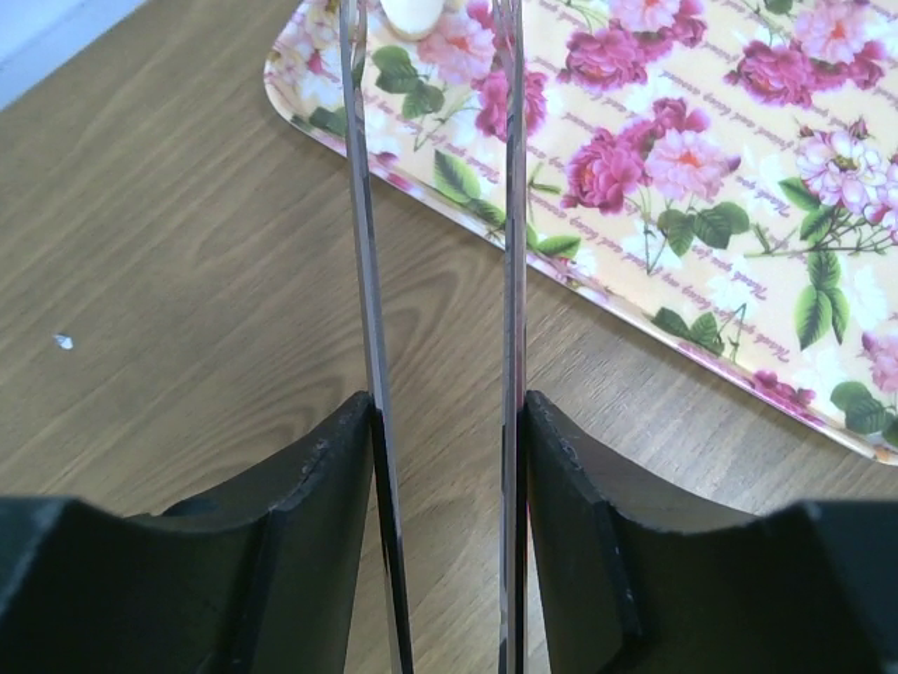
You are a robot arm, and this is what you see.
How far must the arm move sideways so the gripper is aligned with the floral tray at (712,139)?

Laterally, the floral tray at (712,139) lies away from the gripper tips by 10.9 cm to the right.

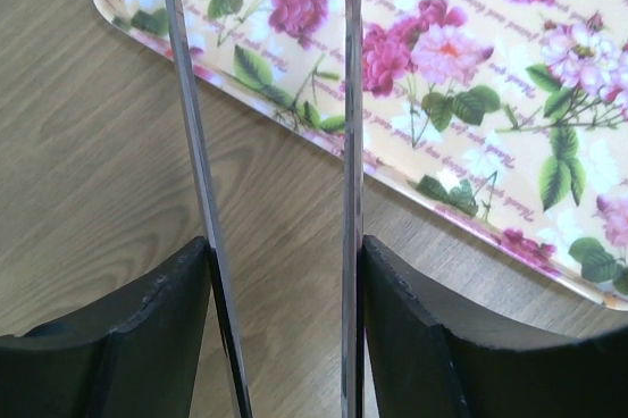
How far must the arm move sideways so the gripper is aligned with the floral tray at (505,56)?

Laterally, the floral tray at (505,56) lies away from the gripper tips by 10.7 cm to the right.

